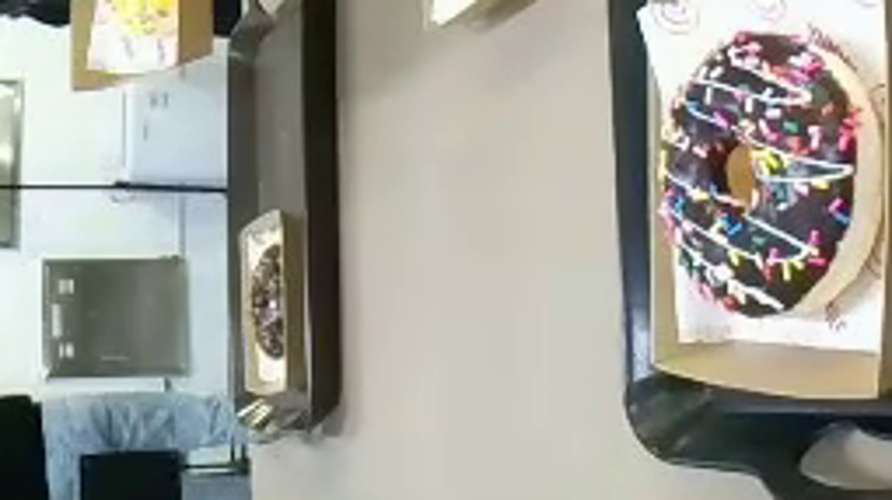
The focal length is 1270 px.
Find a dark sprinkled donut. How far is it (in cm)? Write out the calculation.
Position in the image: (760, 134)
Opposite edges: (759, 33), (759, 316)
Size in pixels = 316 − 33 = 283 px
Real size ≈ 9.2 cm
Depth = focal length × real size / size in pixels = 1270 × 9.2 / 283 = 41.3 cm
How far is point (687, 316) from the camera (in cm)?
44.6
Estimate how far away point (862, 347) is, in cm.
36.9
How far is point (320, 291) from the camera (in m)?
0.963
